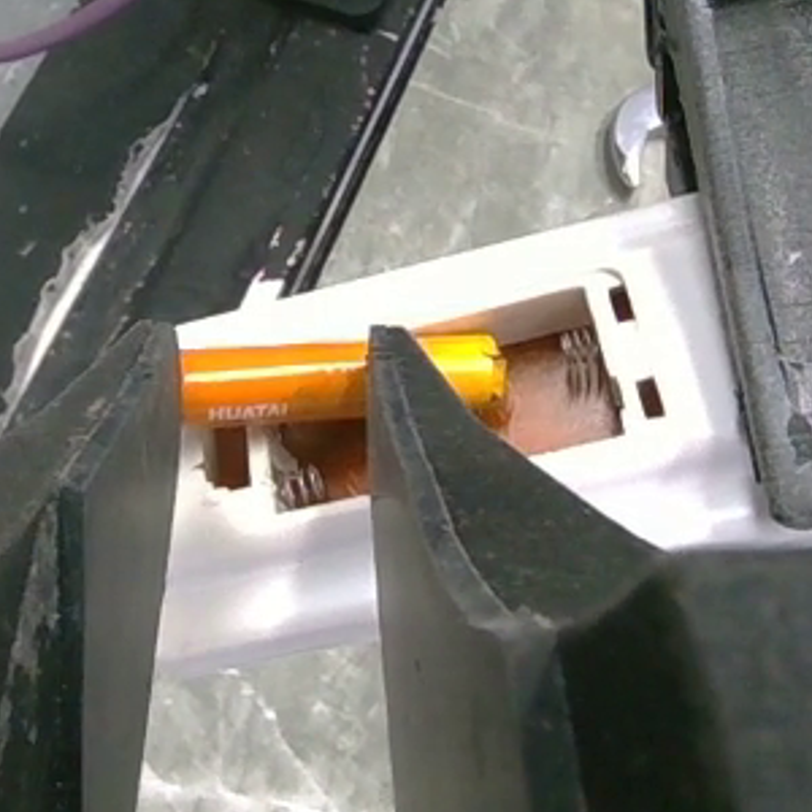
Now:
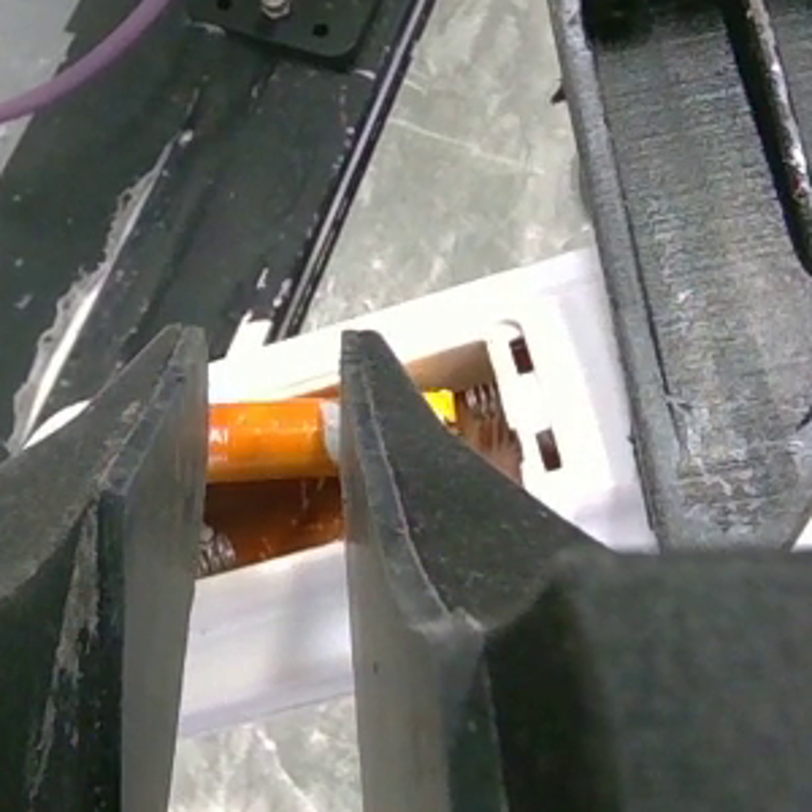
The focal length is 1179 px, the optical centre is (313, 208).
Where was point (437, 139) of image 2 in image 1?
[459, 104]
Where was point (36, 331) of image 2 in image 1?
[39, 280]
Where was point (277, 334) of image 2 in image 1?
[290, 290]
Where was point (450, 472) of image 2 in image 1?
on the gripper
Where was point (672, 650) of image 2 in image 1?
on the gripper
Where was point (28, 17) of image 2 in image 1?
out of view
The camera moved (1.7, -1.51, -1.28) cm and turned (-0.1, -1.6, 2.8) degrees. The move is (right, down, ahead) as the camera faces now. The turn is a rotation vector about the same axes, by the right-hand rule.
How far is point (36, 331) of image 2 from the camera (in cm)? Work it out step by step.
Same point in image 1: (39, 280)
Lens distortion: small
Without the rotation = (39, 280) rotated by (0.1, 1.6, -2.8) degrees = (77, 290)
Parallax in x = 77 - 36 = 41 px
Pixels from centre = 77 - 313 = -236 px
Depth = (focal length * move right - pixels from centre * move ahead) / parallax = (1179 * 1.7 - (-236) * (-1.28)) / 41 = (2004.3 - 302.08) / 41 = 1702.22 / 41 = 41.5 cm
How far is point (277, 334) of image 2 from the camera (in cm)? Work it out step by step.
Same point in image 1: (290, 290)
Lens distortion: small
Without the rotation = (290, 290) rotated by (0.1, 1.6, -2.8) degrees = (327, 288)
Parallax in x = 327 - 277 = 50 px
Pixels from centre = 327 - 313 = 14 px
Depth = (focal length * move right - pixels from centre * move ahead) / parallax = (1179 * 1.7 - 14 * (-1.28)) / 50 = (2004.3 - (-17.92)) / 50 = 2022.22 / 50 = 40.4 cm
